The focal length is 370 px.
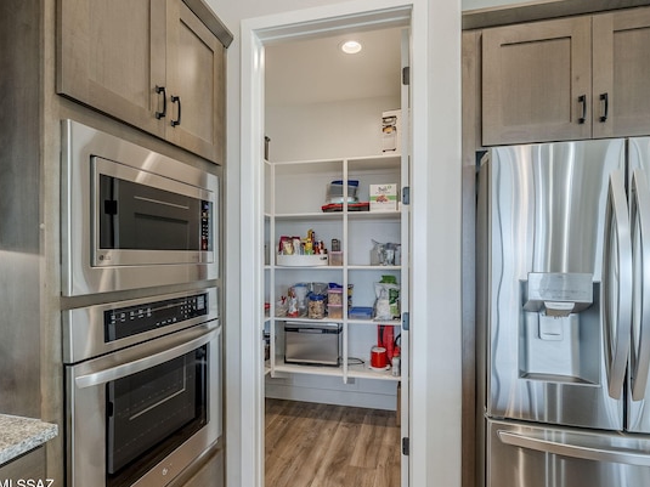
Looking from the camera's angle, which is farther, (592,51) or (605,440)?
(592,51)

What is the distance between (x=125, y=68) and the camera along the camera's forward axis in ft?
3.91

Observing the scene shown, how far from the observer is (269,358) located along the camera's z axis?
3012 millimetres

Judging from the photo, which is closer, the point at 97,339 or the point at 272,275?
the point at 97,339

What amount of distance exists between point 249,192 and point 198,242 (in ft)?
1.07

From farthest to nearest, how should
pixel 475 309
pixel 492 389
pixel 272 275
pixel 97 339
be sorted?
pixel 272 275 > pixel 475 309 > pixel 492 389 > pixel 97 339

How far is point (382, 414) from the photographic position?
2.94m

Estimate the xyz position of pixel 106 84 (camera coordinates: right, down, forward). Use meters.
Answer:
(-0.64, -0.46, 1.12)

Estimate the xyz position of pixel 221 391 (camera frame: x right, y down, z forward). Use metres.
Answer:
(-0.46, 0.67, 1.68)

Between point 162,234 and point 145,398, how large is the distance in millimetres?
557

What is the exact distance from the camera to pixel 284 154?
331 centimetres

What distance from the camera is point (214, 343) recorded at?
5.31 ft

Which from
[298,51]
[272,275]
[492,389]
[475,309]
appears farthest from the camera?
[272,275]

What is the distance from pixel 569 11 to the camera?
4.65ft

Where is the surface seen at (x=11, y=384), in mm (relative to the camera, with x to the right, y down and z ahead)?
(-797, 360, 970)

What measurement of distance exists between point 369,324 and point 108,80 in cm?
237

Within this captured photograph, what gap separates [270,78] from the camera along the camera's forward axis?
9.25ft

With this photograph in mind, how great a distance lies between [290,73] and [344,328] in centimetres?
191

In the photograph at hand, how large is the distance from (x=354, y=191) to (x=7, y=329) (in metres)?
2.36

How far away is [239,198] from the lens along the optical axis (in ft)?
5.67

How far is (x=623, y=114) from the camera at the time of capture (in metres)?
1.37

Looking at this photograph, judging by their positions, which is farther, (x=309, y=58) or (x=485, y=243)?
(x=309, y=58)

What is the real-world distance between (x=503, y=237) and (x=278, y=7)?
1383mm
